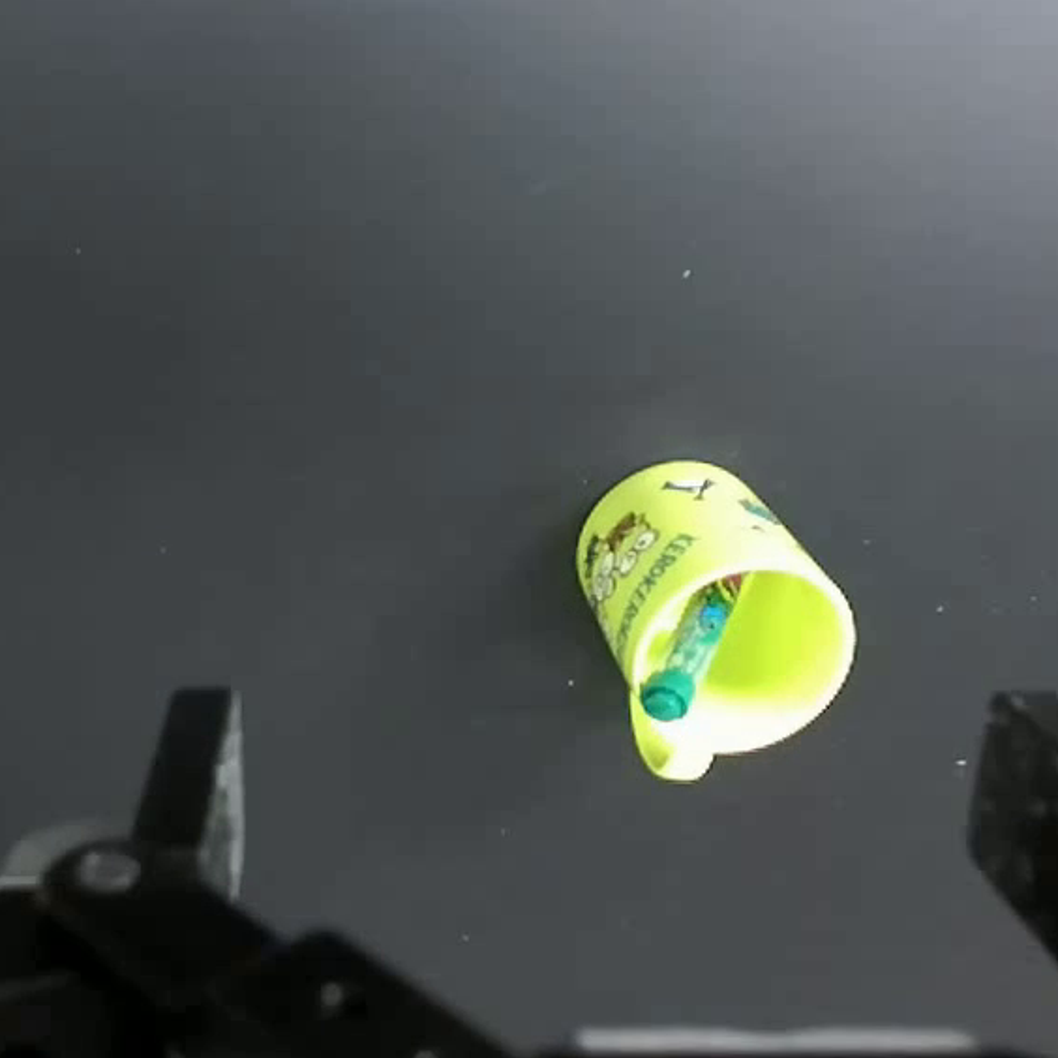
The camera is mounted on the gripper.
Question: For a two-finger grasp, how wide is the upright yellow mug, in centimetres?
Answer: 8.1

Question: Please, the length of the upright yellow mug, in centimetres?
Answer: 12.4

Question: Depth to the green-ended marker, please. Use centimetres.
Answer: 52.6

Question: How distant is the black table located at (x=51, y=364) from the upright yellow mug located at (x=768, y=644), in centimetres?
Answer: 30.9

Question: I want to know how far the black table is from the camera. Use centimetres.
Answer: 53.7

